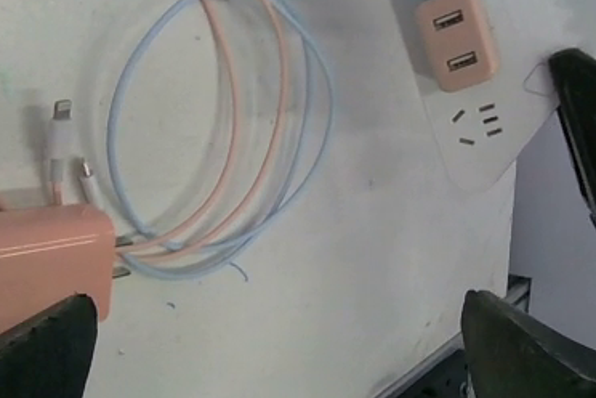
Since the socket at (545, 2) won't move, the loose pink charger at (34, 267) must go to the right in the image to meet it.
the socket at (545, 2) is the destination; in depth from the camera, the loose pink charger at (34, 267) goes farther
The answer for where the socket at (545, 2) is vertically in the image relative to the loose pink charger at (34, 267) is up.
